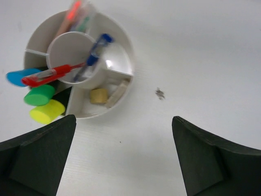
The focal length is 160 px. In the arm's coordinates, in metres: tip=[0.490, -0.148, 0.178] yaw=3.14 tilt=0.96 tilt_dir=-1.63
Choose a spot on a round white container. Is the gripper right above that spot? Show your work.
Round white container: pixel (122, 45)
Going straight down, the gripper lands at: (119, 115)
Gap right in the picture ≈ 0.002 m
Gap up in the picture ≈ 0.104 m
Picture right, in the arm's axes = (cos(yaw), sin(yaw)) = (cos(3.14), sin(3.14)) = (-1.000, 0.002)
Picture up, in the arm's axes = (-sin(yaw), cos(yaw)) = (-0.002, -1.000)
Move = gap right × picture right + gap up × picture up = 0.002 × (-1.000, 0.002) + 0.104 × (-0.002, -1.000) = (-0.002, -0.104) m
Target = tip + move = (0.490, -0.148) + (-0.002, -0.104) = (0.488, -0.252) m
Distance to move = √((-0.002)² + (-0.104)²) = 0.104 m
Lined up (within 0.02 m)? 0.104 ≥ 0.02, so no
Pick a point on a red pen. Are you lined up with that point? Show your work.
Red pen: pixel (53, 73)
Going straight down, the gripper lands at: (119, 115)
Gap right in the picture ≈ -0.073 m
Gap up in the picture ≈ 0.046 m
Picture right, in the arm's axes = (cos(yaw), sin(yaw)) = (cos(3.14), sin(3.14)) = (-1.000, 0.002)
Picture up, in the arm's axes = (-sin(yaw), cos(yaw)) = (-0.002, -1.000)
Move = gap right × picture right + gap up × picture up = -0.073 × (-1.000, 0.002) + 0.046 × (-0.002, -1.000) = (0.073, -0.046) m
Target = tip + move = (0.490, -0.148) + (0.073, -0.046) = (0.563, -0.194) m
Distance to move = √(0.073² + (-0.046)²) = 0.086 m
Lined up (within 0.02 m)? 0.086 ≥ 0.02, so no
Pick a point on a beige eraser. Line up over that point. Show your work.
Beige eraser: pixel (99, 96)
Going straight down, the gripper lands at: (119, 115)
Gap right in the picture ≈ -0.032 m
Gap up in the picture ≈ 0.031 m
Picture right, in the arm's axes = (cos(yaw), sin(yaw)) = (cos(3.14), sin(3.14)) = (-1.000, 0.002)
Picture up, in the arm's axes = (-sin(yaw), cos(yaw)) = (-0.002, -1.000)
Move = gap right × picture right + gap up × picture up = -0.032 × (-1.000, 0.002) + 0.031 × (-0.002, -1.000) = (0.032, -0.031) m
Target = tip + move = (0.490, -0.148) + (0.032, -0.031) = (0.522, -0.179) m
Distance to move = √(0.032² + (-0.031)²) = 0.045 m
Lined up before moving (within 0.02 m)? 0.045 ≥ 0.02, so no
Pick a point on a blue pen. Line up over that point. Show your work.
Blue pen: pixel (94, 54)
Going straight down, the gripper lands at: (119, 115)
Gap right in the picture ≈ -0.031 m
Gap up in the picture ≈ 0.072 m
Picture right, in the arm's axes = (cos(yaw), sin(yaw)) = (cos(3.14), sin(3.14)) = (-1.000, 0.002)
Picture up, in the arm's axes = (-sin(yaw), cos(yaw)) = (-0.002, -1.000)
Move = gap right × picture right + gap up × picture up = -0.031 × (-1.000, 0.002) + 0.072 × (-0.002, -1.000) = (0.031, -0.072) m
Target = tip + move = (0.490, -0.148) + (0.031, -0.072) = (0.521, -0.220) m
Distance to move = √(0.031² + (-0.072)²) = 0.078 m
Lined up before moving (within 0.02 m)? 0.078 ≥ 0.02, so no
